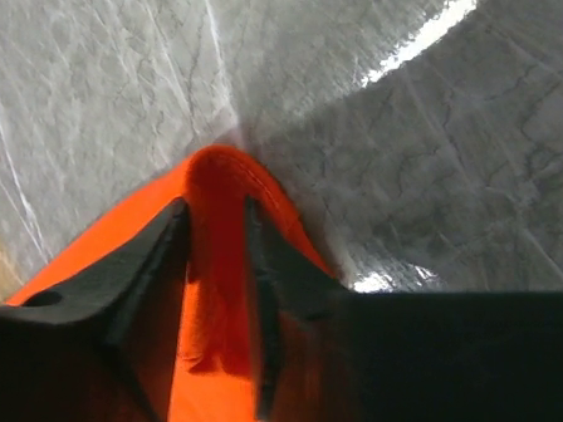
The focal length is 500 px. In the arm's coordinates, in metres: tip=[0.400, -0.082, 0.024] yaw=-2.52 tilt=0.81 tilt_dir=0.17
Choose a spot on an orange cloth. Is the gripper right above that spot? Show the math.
Orange cloth: at (213, 411)
Going straight down, the gripper lands at: (214, 209)
Gap right in the image ≈ 0.000 m
Gap up in the image ≈ -0.103 m
Image right, in the arm's axes = (cos(yaw), sin(yaw)) = (cos(-2.52), sin(-2.52)) = (-0.813, -0.582)
Image up, in the arm's axes = (-sin(yaw), cos(yaw)) = (0.582, -0.813)
Move = gap right × image right + gap up × image up = 0.000 × (-0.813, -0.582) + (-0.103) × (0.582, -0.813) = (-0.060, 0.084) m
New position = tip + move = (0.400, -0.082) + (-0.060, 0.084) = (0.340, 0.002) m
Distance to move = √((-0.060)² + 0.084²) = 0.103 m
Lined up (within 0.02 m)? 0.103 ≥ 0.02, so no
